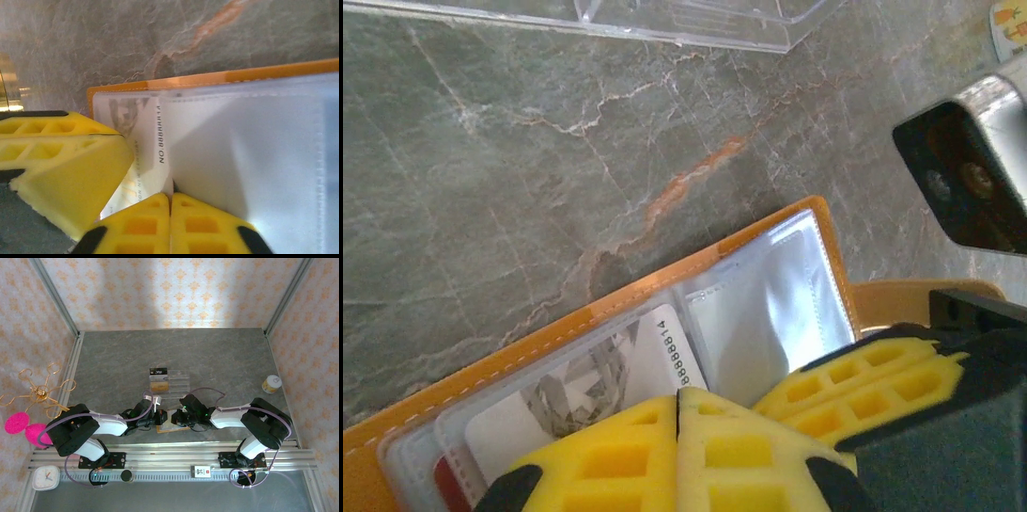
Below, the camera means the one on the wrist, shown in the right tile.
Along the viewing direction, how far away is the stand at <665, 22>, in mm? 131 millimeters
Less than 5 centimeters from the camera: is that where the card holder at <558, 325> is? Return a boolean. false
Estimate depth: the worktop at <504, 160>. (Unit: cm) 9 centimeters
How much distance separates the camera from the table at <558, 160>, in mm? 102 millimeters
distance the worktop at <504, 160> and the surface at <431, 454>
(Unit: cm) 6 centimeters
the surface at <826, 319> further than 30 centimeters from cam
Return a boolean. false
